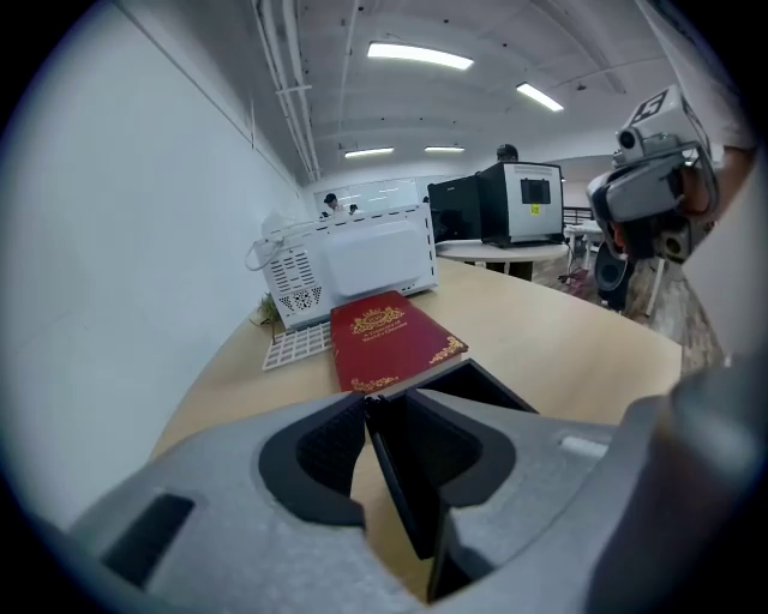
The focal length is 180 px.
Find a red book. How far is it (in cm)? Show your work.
Position in the image: (391, 342)
Edges: (334, 358), (435, 320)
Size in pixels = sqrt((435 - 334)^2 + (358 - 320)^2) = 108 px
True size ≈ 18.0 cm
Distance from the camera = focal length * true size / size in pixels = 180 * 18.0 / 108 = 30.0 cm
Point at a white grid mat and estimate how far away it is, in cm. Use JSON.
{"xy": [299, 344], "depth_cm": 41.2}
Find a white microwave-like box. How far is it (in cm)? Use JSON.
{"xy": [361, 258], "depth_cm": 42.1}
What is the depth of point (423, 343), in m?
0.263
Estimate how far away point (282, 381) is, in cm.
30.8
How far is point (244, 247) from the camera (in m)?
1.020
